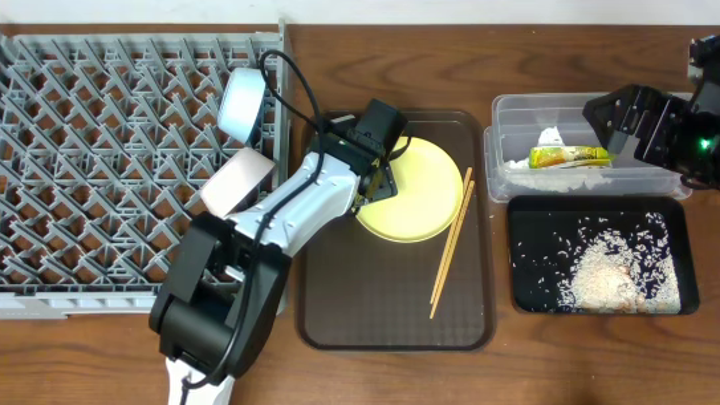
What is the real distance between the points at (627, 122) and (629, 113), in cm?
0.9
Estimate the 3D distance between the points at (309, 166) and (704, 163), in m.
0.374
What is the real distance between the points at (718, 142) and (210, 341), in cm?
47.9
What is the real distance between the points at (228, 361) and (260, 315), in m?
0.050
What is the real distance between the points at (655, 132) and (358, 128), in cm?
32.1
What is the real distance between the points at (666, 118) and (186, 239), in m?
0.456
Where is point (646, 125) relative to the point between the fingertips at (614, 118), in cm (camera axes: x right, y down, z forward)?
4.4, 0.4, 1.6
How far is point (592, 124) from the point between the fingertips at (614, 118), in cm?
6.2
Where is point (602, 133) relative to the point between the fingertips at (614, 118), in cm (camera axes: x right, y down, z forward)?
-4.3, 2.8, -6.9
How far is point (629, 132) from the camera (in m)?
0.588
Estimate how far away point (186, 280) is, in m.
0.514
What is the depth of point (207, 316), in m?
0.519
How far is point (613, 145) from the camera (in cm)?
59.6
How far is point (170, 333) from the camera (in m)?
0.526
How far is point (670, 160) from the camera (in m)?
0.590
